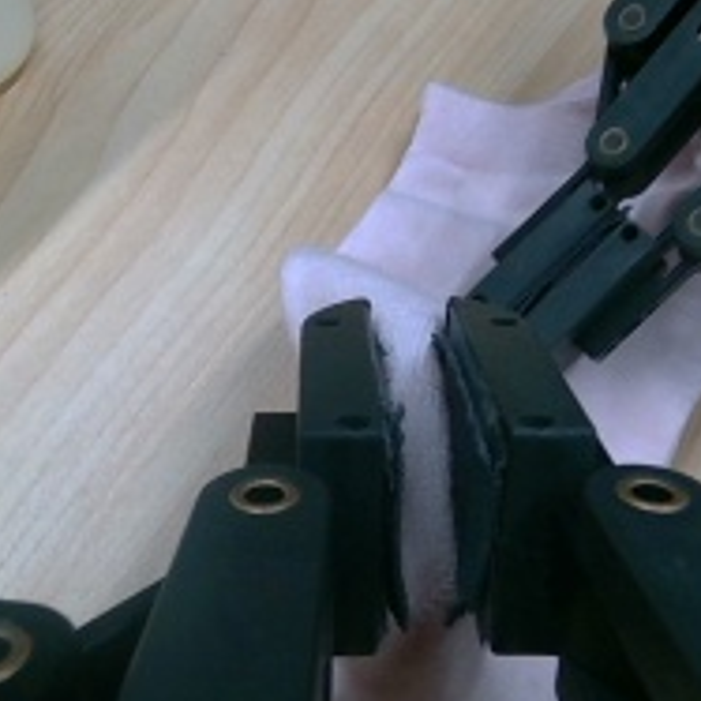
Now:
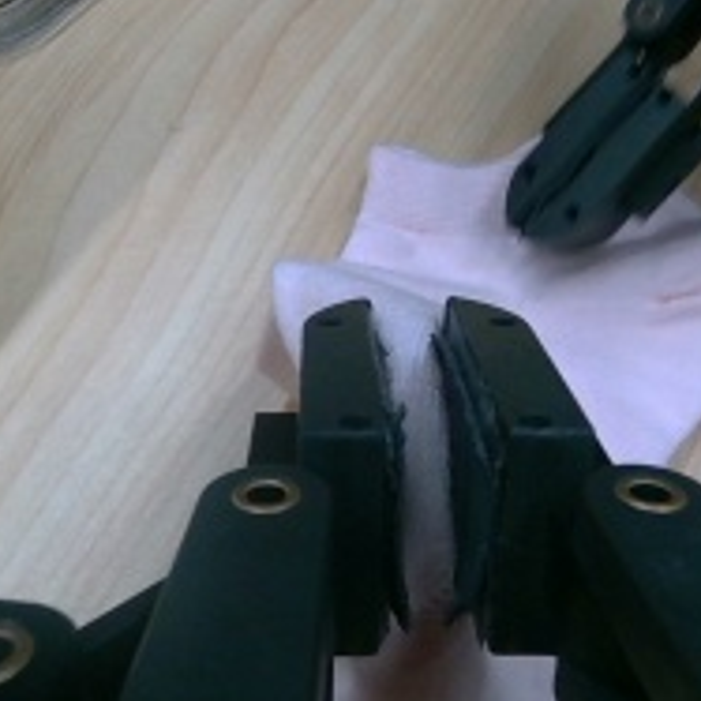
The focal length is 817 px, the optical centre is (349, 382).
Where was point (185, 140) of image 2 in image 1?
[235, 63]
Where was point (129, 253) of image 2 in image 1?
[179, 156]
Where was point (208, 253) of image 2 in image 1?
[255, 162]
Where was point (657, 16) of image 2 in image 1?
moved
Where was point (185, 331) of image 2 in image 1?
[233, 228]
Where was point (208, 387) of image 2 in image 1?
[254, 279]
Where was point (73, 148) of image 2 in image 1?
[125, 61]
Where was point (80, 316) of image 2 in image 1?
[130, 208]
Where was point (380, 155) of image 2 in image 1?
[424, 87]
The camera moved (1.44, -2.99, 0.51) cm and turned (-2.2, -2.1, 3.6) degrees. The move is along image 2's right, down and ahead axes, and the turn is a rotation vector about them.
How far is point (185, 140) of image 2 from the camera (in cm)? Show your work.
In image 1: (235, 63)
Lens distortion: small
Corrected for the turn = (235, 63) rotated by (2.2, 2.1, -3.6) degrees = (243, 35)
Parallax in y = 35 − 140 = -105 px
Pixels from centre = 35 − 382 = -347 px
Depth = (focal length × move down − pixels from centre × move ahead) / parallax = (817 × (-2.99) − (-347) × 0.51) / (-105) = (-2442.83 − (-176.97)) / (-105) = -2265.86 / (-105) = 21.6 cm
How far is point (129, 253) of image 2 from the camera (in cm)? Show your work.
In image 1: (179, 156)
Lens distortion: small
Corrected for the turn = (179, 156) rotated by (2.2, 2.1, -3.6) degrees = (193, 134)
Parallax in y = 134 − 253 = -119 px
Pixels from centre = 134 − 382 = -248 px
Depth = (focal length × move down − pixels from centre × move ahead) / parallax = (817 × (-2.99) − (-248) × 0.51) / (-119) = (-2442.83 − (-126.48)) / (-119) = -2316.35 / (-119) = 19.5 cm
